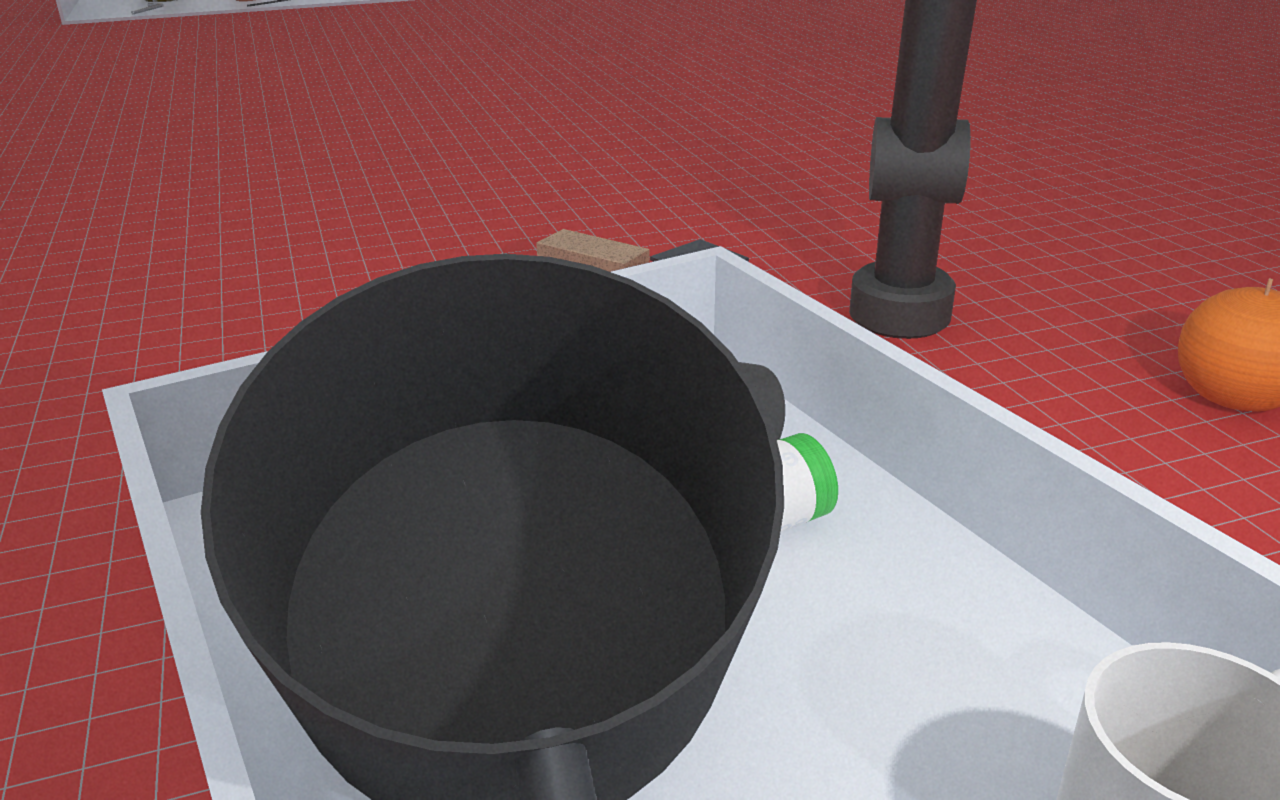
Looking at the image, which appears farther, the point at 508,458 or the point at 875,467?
the point at 875,467

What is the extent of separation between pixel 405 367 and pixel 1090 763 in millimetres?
305

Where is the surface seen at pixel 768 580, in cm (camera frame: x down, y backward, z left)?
(9.2, -54.3, -6.5)

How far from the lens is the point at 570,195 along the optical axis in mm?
1075

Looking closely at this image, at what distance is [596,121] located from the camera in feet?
4.316

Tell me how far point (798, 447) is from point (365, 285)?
25.2 cm

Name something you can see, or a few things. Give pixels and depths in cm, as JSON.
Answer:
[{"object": "pot", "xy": [495, 528], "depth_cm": 48.3}]

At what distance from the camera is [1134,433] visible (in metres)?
0.667

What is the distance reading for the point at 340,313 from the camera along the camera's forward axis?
1.358ft

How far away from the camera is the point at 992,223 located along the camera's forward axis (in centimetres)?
99.0

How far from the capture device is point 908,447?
1.984 ft

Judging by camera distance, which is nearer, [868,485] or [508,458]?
[508,458]

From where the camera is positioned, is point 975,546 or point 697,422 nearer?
point 697,422

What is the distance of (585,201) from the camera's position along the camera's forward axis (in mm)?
1059

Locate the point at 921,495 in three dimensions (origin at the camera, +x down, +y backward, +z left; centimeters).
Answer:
(5.4, -60.6, -16.0)

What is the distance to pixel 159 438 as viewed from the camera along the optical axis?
593mm

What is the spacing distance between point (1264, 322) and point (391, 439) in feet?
1.704

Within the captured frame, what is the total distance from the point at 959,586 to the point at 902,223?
0.311 m
